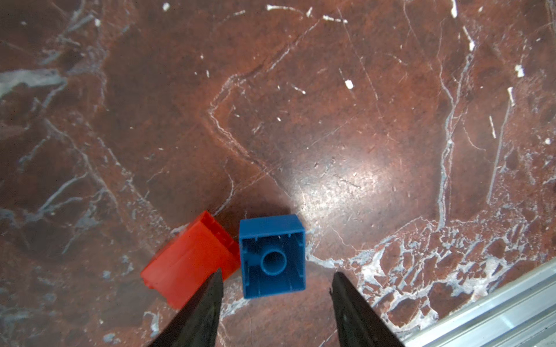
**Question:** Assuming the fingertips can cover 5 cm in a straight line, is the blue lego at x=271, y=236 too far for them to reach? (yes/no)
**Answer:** No.

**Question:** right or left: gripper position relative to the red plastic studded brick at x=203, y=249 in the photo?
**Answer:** Right.

